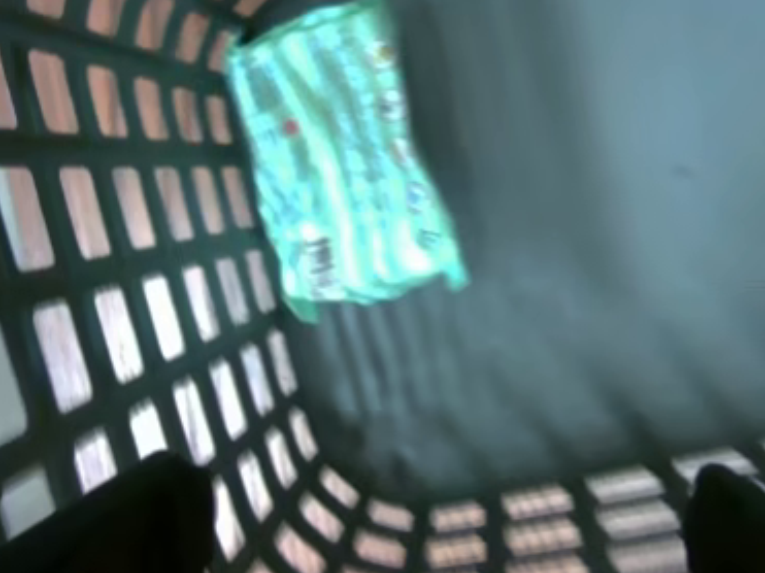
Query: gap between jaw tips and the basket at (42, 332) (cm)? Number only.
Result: 12.0
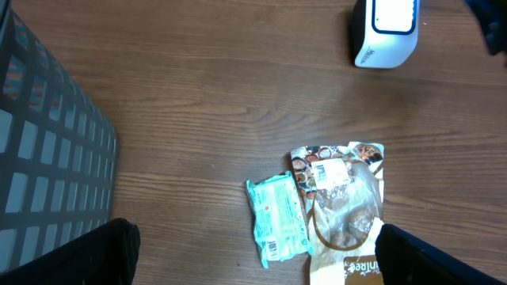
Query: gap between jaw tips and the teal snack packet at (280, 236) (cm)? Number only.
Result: 28.4
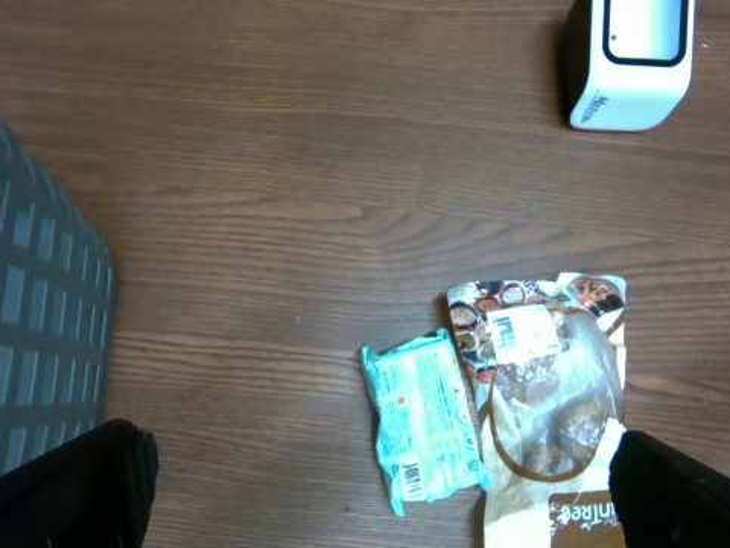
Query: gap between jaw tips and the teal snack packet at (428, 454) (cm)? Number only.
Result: 28.4
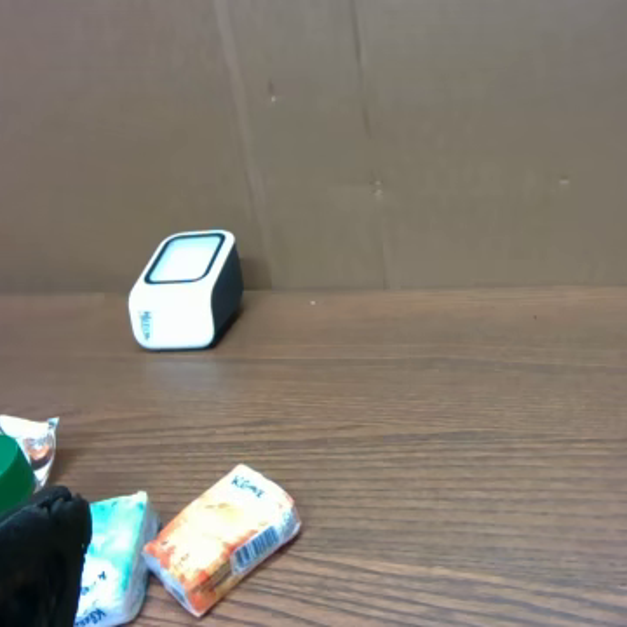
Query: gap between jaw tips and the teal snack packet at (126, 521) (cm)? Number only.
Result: 28.1
